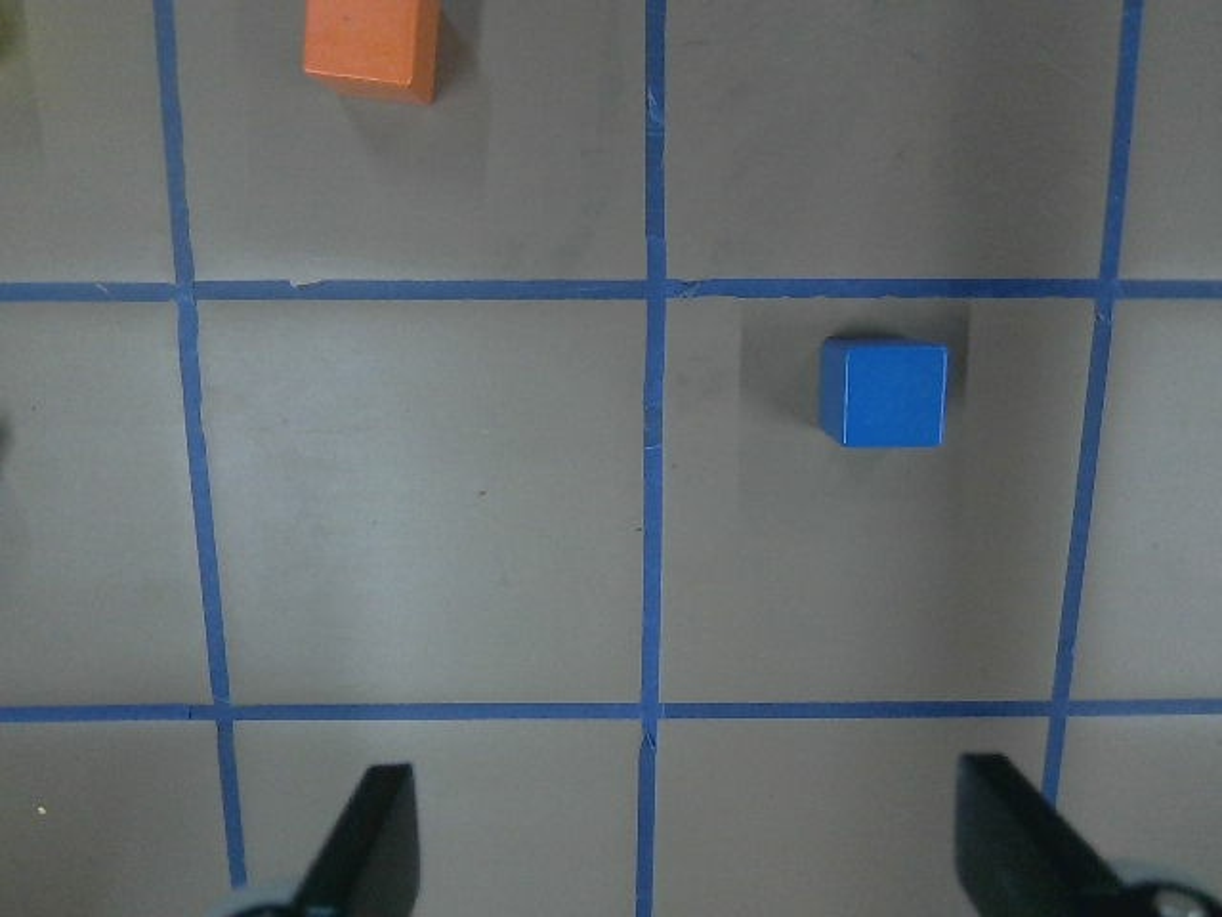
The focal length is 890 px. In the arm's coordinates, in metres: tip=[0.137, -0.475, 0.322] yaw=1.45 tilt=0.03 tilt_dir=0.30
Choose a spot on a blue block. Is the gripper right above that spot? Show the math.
Blue block: at (881, 383)
Going straight down, the gripper lands at: (633, 486)
Error right in the image ≈ 0.117 m
Error up in the image ≈ 0.057 m
Image right, in the arm's axes = (cos(yaw), sin(yaw)) = (cos(1.45), sin(1.45)) = (0.121, 0.993)
Image up, in the arm's axes = (-sin(yaw), cos(yaw)) = (-0.993, 0.121)
Move = error right · image right + error up · image up = 0.117 · (0.121, 0.993) + 0.057 · (-0.993, 0.121) = (-0.042, 0.123) m
Target = tip + move = (0.137, -0.475) + (-0.042, 0.123) = (0.095, -0.352) m
Distance to move = √((-0.042)² + 0.123²) = 0.130 m
Lined up (within 0.02 m)? 0.130 ≥ 0.02, so no
